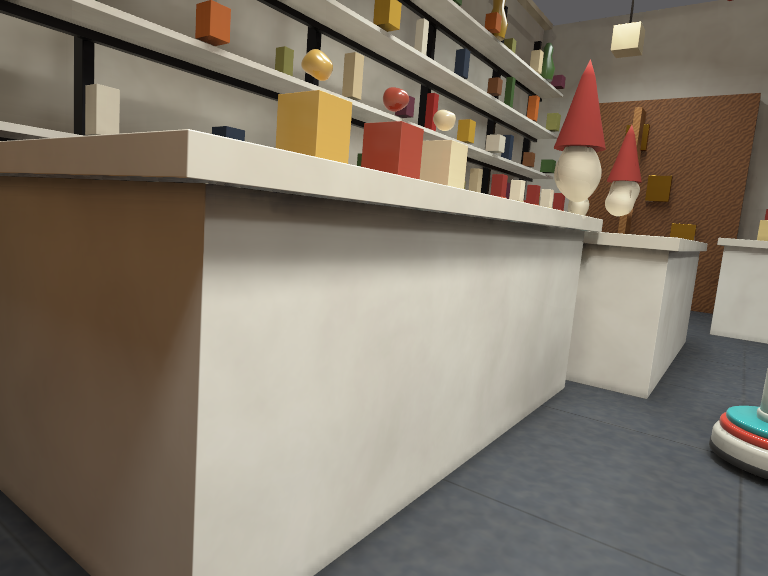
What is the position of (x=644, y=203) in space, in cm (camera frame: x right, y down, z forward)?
(317.8, -103.1, 621.4)

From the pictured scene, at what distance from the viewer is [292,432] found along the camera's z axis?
952mm

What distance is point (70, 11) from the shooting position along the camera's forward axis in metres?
1.96

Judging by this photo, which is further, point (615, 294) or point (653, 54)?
point (653, 54)

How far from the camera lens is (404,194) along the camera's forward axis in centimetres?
103.8

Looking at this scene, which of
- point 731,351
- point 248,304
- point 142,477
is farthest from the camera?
point 731,351

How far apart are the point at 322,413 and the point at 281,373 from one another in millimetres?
159

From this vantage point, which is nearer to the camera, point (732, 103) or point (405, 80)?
point (405, 80)

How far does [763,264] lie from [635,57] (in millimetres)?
3520

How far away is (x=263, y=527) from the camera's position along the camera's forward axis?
0.92 metres

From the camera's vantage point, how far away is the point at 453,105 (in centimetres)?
535.1

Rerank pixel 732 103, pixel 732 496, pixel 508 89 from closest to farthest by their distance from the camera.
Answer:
1. pixel 732 496
2. pixel 508 89
3. pixel 732 103

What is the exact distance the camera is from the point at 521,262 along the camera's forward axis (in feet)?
5.92

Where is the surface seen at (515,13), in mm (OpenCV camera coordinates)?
(1616, -3374, 6262)

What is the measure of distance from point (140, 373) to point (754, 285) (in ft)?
16.02

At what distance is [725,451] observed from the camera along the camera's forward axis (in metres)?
1.75

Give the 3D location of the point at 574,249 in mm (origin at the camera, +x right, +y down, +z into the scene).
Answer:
(873, -176, 2335)

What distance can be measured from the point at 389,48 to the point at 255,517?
11.132 ft

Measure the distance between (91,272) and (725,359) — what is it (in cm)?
388.3

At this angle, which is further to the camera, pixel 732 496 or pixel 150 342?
pixel 732 496

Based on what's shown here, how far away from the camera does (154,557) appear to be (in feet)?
2.86

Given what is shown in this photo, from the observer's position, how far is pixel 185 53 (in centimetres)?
238.0

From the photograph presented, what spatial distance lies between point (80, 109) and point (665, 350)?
316.7 cm
